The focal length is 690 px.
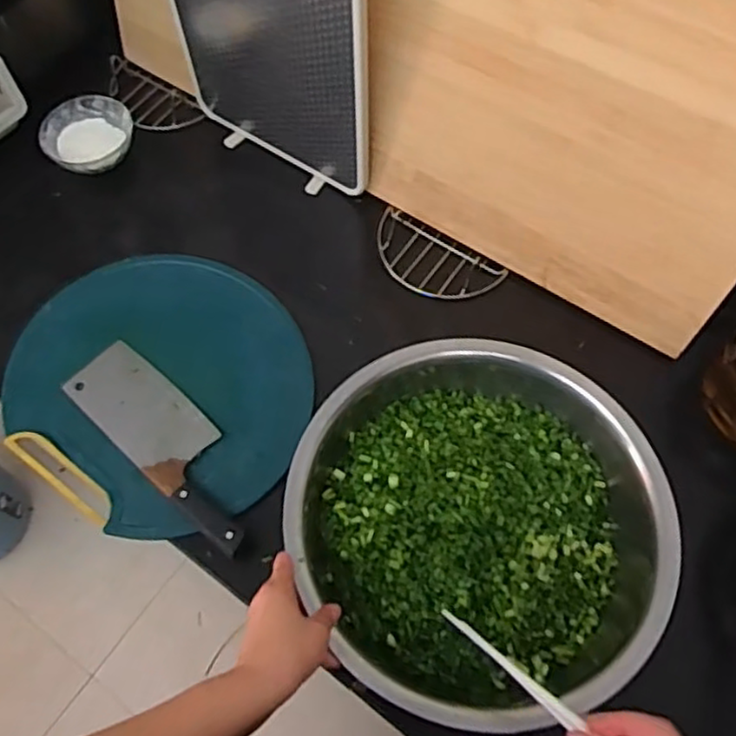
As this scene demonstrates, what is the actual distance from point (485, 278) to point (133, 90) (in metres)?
0.605

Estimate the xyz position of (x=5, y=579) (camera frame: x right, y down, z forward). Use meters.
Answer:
(-0.741, 0.432, 1.393)

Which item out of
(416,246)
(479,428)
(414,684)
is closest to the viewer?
(414,684)

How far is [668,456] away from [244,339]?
51.1 cm

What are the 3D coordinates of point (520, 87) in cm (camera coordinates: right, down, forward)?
(15.1, -27.8, 68.3)

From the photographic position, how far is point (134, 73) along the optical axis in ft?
3.356

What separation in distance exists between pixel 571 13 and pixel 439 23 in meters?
0.139

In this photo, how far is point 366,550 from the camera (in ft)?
2.098

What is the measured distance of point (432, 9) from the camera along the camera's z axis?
0.685 metres

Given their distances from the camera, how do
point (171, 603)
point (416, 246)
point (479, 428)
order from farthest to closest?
point (171, 603) > point (416, 246) > point (479, 428)

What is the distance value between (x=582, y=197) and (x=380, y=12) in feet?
0.964

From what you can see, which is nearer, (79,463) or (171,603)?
(79,463)

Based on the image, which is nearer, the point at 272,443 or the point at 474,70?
the point at 474,70

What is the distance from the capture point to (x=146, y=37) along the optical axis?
0.973 meters

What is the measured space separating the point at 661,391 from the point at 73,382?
2.219ft

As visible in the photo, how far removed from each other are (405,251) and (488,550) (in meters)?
0.408

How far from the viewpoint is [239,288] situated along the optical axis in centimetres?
84.9

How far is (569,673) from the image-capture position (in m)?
0.619

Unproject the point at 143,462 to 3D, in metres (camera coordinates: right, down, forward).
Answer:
(-0.243, 0.102, 0.739)

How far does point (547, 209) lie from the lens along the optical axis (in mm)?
758

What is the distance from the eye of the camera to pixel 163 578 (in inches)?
56.27

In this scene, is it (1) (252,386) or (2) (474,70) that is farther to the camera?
(1) (252,386)

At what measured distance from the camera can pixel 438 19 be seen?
0.688m
